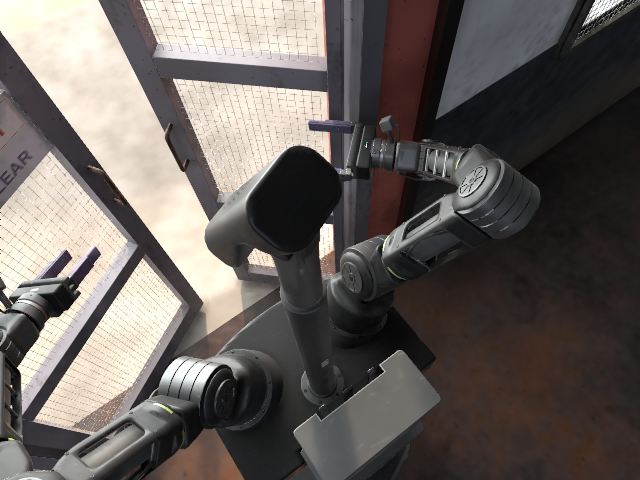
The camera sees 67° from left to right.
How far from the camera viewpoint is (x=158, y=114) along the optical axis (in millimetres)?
1210

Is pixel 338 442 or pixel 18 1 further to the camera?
pixel 18 1

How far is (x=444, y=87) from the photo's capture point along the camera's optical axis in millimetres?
1307

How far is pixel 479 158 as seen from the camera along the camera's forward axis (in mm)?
733

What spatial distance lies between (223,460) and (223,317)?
1.866 ft

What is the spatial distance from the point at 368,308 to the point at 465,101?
2.679 ft

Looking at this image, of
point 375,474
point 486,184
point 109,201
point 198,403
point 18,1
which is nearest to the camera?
point 486,184

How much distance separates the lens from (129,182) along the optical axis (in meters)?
2.45

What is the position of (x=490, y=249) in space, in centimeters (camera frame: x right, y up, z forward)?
(77.4, -4.3, 218.8)

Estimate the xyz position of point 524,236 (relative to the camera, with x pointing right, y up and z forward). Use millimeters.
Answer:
(937, 16, 2211)

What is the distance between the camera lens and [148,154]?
8.302 ft

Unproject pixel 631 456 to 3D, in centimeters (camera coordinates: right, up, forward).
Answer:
(114.7, -79.7, 177.6)

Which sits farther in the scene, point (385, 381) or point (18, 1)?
point (18, 1)

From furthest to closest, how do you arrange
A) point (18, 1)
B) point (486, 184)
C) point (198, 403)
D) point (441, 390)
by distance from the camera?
point (18, 1), point (441, 390), point (198, 403), point (486, 184)

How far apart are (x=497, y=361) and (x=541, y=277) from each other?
17.43 inches

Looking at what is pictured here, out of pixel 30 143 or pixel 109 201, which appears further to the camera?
pixel 109 201

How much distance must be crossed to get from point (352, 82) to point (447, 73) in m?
0.35

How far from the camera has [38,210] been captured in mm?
2399

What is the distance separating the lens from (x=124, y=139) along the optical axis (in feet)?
8.48

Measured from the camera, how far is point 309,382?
92.0 centimetres

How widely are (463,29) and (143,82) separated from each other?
0.77 metres

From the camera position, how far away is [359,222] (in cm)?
158.4

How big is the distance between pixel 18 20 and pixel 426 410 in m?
3.79
